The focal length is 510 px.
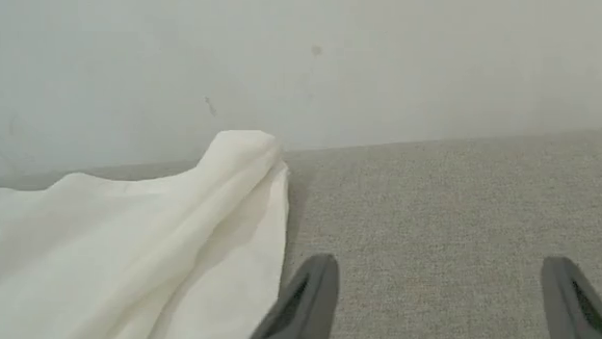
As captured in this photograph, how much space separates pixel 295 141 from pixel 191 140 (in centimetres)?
11.5

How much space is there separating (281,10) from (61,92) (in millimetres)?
259

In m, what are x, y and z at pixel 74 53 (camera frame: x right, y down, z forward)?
(-0.220, -0.115, 0.595)

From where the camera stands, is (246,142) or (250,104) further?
(250,104)

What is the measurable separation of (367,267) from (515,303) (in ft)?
0.245

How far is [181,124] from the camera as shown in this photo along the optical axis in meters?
0.610

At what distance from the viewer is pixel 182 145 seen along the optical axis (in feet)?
2.046

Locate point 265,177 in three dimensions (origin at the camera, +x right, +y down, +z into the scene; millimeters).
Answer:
(-20, 5, 323)

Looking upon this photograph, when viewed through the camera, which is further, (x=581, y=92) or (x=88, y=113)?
(x=88, y=113)

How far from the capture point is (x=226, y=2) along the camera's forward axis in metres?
0.529

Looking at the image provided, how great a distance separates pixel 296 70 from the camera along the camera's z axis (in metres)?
0.547

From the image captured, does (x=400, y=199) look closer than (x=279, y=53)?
Yes

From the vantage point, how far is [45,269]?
0.310 metres

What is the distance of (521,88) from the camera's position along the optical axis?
19.55 inches

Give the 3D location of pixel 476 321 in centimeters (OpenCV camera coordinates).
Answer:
(7.2, 6.4, 20.1)

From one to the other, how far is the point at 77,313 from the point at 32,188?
0.213 m

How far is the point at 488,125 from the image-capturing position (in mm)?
525

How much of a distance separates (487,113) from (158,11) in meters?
0.338

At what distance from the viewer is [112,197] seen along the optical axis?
38.8 cm

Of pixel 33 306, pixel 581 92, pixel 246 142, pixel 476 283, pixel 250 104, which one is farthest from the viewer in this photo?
pixel 250 104

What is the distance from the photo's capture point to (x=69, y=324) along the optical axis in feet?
0.852

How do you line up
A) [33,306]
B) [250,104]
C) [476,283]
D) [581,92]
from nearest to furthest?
[476,283], [33,306], [581,92], [250,104]

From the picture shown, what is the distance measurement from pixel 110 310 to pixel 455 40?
39.2 cm
